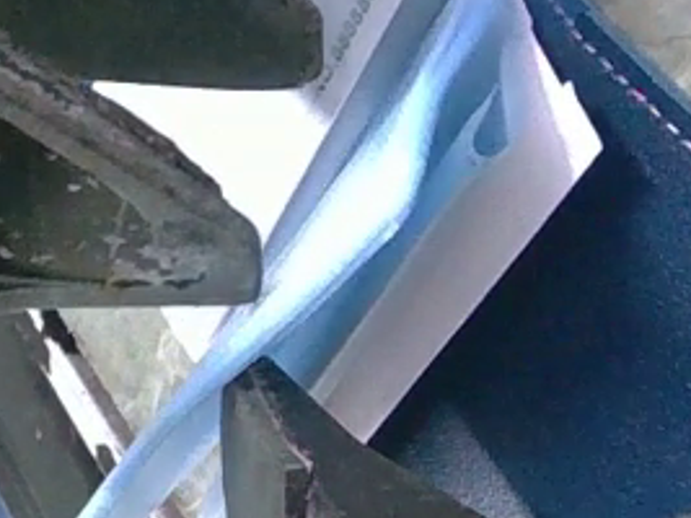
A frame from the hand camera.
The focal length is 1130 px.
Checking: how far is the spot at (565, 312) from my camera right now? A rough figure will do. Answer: About 16 centimeters.
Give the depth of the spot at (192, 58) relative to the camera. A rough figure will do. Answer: About 16 centimeters.
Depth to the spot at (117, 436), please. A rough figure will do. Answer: About 26 centimeters.
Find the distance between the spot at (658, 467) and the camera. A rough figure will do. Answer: About 15 centimeters.
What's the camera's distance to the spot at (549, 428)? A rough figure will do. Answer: About 16 centimeters.
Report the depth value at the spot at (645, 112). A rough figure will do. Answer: About 15 centimeters.
